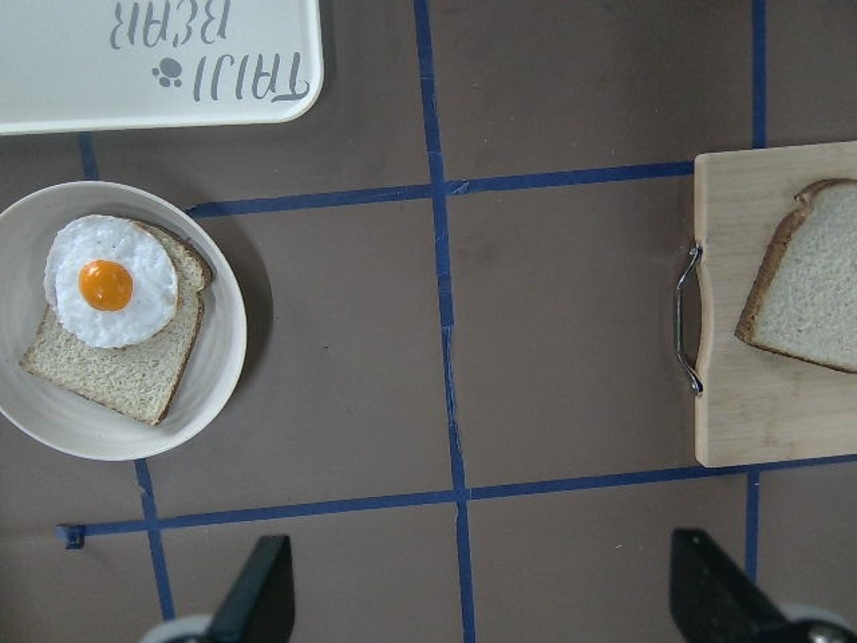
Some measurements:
Tell me which way, left or right, the TCP should go for the fried egg.
Left.
With respect to the gripper, is the bread at [135, 378] located on the left or on the right?
Left.
What vertical correction in the tool frame aligns the tool tip with the fried egg?
Up by 5.3 cm.
Work out how far left or right the plate at [63, 421] is from the claw.
Left by 28.4 cm.
